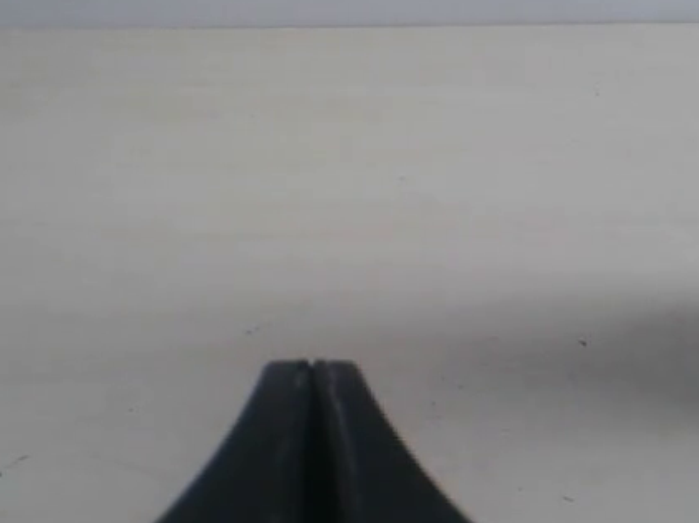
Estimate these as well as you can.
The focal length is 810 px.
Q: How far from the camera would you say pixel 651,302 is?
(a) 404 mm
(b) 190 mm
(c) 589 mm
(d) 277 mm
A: (a) 404 mm
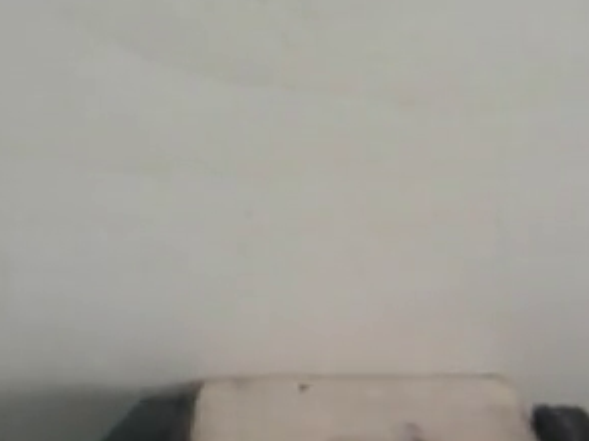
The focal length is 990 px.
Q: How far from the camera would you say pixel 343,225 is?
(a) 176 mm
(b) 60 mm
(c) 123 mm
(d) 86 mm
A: (c) 123 mm
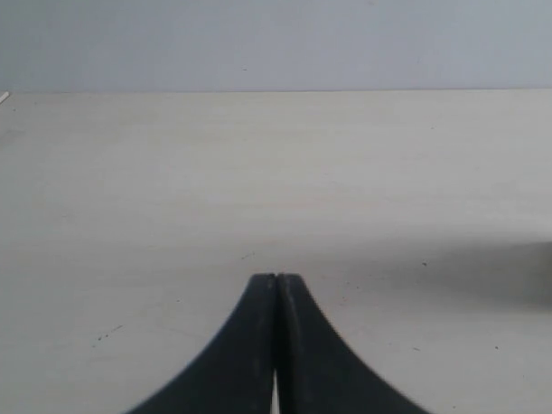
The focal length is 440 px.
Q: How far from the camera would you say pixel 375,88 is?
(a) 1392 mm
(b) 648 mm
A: (b) 648 mm
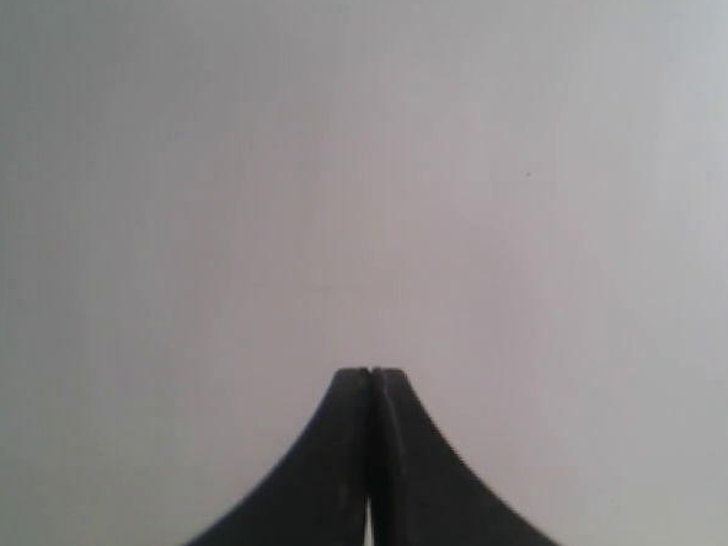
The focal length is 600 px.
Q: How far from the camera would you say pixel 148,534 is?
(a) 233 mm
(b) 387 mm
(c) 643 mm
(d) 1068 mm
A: (c) 643 mm
